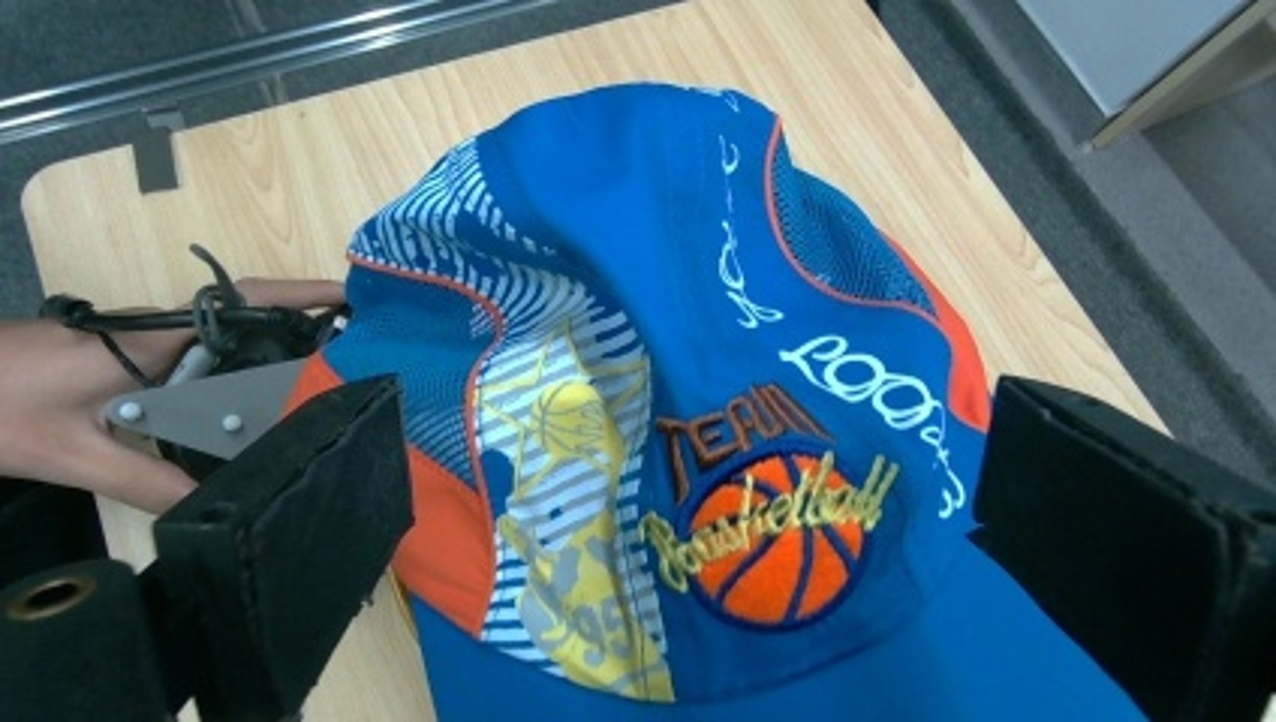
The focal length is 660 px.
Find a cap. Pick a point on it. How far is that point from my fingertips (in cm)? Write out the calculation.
Where the fingertips would meet: at (688, 398), depth ≈ 11.2 cm
Cap: at (678, 353), depth ≈ 10.3 cm
Forward = object depth - fingertip depth = 10.3 - 11.2 = -0.9 cm
Right of the fingertips ≈ -0.2 cm
Down from the fingertips ≈ -0.8 cm
Straight-line distance = √(forward² + right² + down²) = √((-0.9)² + (-0.2)² + (-0.8)²) = 1.2 cm
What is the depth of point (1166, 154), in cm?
136.9
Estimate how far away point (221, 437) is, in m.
0.22
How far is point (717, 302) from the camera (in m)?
0.13
